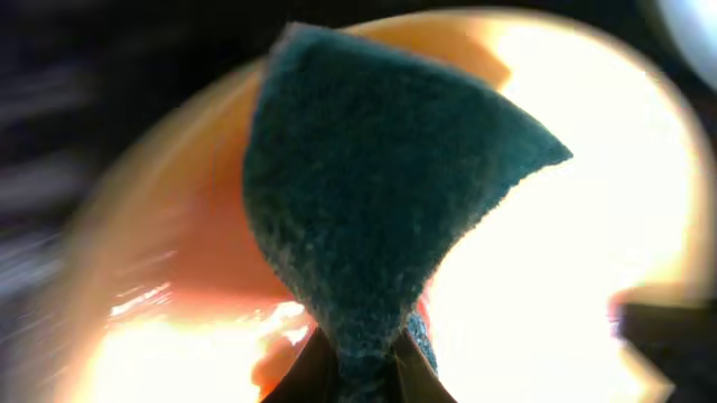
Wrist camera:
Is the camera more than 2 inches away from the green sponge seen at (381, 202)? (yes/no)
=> yes
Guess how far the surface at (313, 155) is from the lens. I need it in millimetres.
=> About 71 millimetres.
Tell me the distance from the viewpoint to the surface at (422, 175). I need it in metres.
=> The surface at (422, 175) sits about 0.074 metres away.
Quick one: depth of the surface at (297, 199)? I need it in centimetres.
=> 7.3 centimetres, roughly.
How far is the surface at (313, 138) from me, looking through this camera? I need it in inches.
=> 2.8 inches.
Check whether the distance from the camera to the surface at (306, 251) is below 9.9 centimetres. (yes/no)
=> yes
